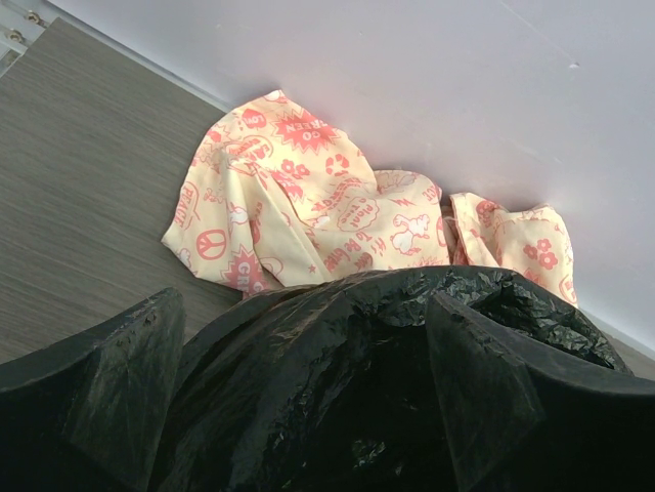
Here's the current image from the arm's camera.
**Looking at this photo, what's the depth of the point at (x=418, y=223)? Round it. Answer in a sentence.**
The distance between the camera and the point at (x=418, y=223) comes out to 16 inches.

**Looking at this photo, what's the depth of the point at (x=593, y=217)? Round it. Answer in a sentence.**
The distance between the camera and the point at (x=593, y=217) comes out to 20 inches.

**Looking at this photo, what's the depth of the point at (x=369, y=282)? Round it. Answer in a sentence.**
The distance between the camera and the point at (x=369, y=282) comes out to 6 inches.

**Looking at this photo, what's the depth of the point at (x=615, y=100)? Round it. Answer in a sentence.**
The distance between the camera and the point at (x=615, y=100) comes out to 15 inches.

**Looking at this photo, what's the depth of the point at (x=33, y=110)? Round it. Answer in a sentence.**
The distance between the camera and the point at (x=33, y=110) comes out to 14 inches.

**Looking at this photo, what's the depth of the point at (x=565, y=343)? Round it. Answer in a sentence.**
The distance between the camera and the point at (x=565, y=343) comes out to 8 inches.

